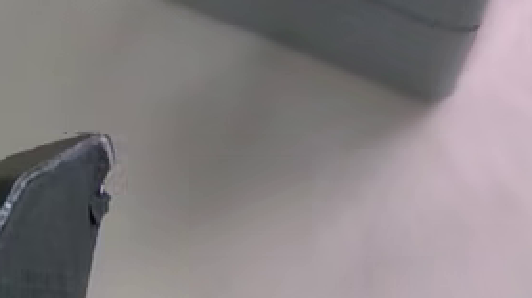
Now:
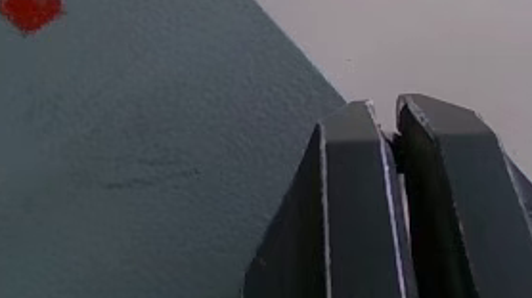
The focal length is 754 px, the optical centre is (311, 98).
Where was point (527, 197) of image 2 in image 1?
on the gripper
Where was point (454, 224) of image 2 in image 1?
on the gripper
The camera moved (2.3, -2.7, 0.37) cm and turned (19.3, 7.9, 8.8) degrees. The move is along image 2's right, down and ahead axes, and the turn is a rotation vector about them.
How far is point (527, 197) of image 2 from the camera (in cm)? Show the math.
In image 1: it moves with the camera, so can't triangulate
Depth by eye ~ 7.4 cm
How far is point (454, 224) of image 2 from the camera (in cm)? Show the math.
In image 1: it moves with the camera, so can't triangulate
Depth by eye ~ 7.0 cm
